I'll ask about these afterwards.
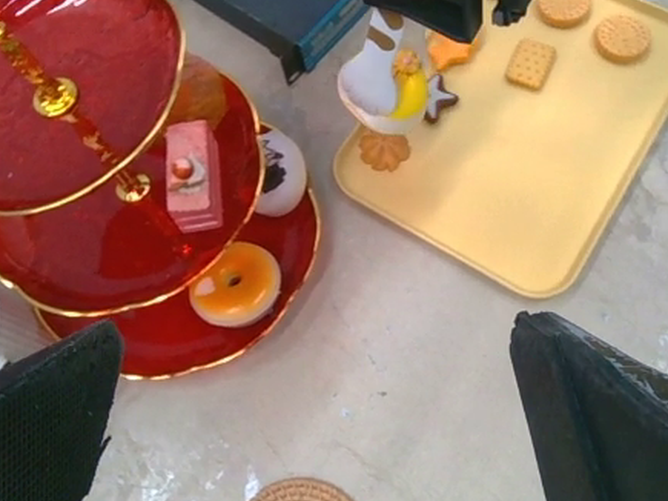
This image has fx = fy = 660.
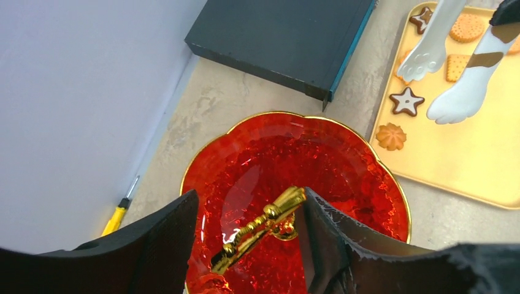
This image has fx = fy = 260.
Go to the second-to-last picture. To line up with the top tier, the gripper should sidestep left.
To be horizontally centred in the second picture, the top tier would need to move left.
